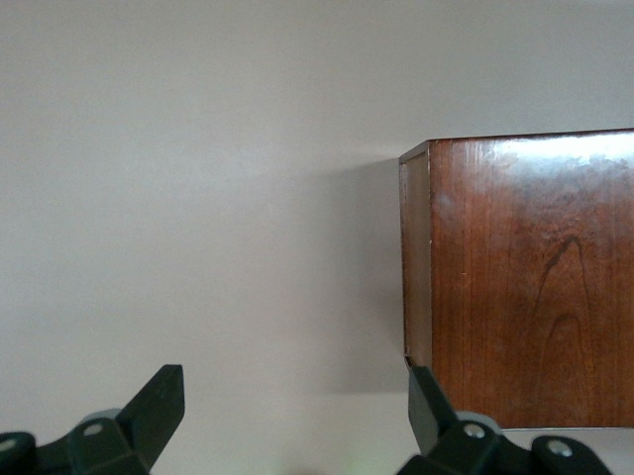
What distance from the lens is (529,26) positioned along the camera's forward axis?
1.948ft

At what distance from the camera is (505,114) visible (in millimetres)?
611

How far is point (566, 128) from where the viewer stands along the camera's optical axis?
0.61 metres

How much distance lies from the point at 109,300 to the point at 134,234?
0.13m

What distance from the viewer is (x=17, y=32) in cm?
63.3

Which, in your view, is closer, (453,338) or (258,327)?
(453,338)

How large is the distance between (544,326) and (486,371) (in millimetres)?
84

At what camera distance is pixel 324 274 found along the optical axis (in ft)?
2.15

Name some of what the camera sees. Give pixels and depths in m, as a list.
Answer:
- box (525, 278): 0.433 m

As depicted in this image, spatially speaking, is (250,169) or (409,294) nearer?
(409,294)

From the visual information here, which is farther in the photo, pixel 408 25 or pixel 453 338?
pixel 408 25

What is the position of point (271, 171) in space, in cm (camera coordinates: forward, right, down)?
(64.0, -8.0, -11.7)

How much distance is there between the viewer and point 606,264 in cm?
42.8

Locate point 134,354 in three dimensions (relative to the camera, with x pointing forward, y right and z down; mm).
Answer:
(691, -337, 205)

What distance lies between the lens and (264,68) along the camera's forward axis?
62.1 cm

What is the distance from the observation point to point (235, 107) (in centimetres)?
63.0

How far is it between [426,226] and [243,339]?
0.40m

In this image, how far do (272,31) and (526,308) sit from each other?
0.55 metres
